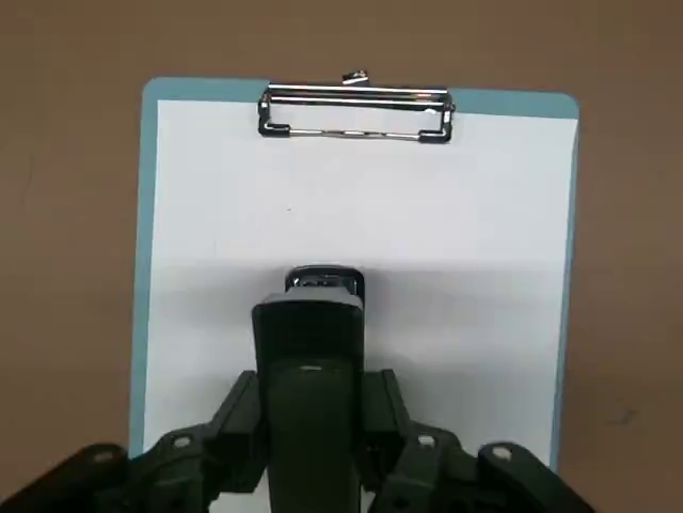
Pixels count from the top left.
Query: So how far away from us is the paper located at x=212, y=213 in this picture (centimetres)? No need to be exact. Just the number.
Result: 21
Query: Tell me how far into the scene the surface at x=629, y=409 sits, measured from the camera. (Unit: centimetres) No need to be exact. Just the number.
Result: 21
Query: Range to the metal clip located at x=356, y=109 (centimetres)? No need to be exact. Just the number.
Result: 21
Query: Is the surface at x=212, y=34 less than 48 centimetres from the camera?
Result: Yes
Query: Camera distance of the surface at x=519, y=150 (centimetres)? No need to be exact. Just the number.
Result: 20
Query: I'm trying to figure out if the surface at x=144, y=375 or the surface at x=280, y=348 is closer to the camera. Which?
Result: surface at x=280, y=348
